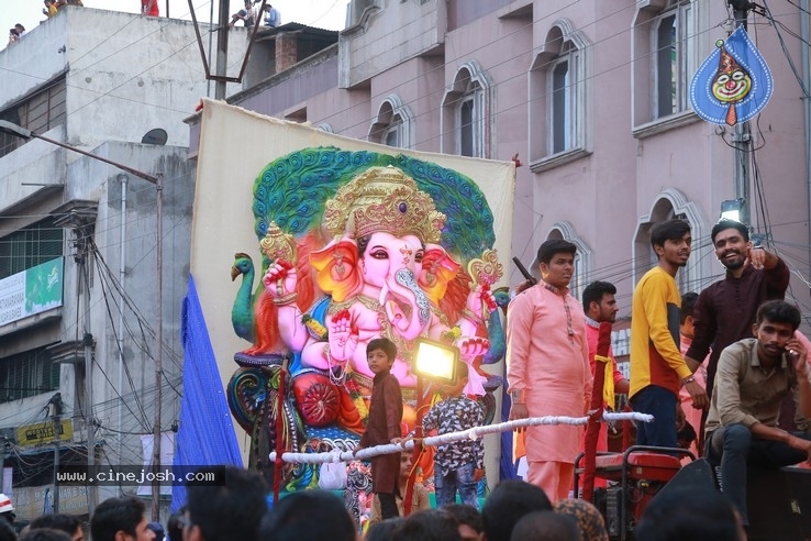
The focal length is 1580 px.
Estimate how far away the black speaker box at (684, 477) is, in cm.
803.9
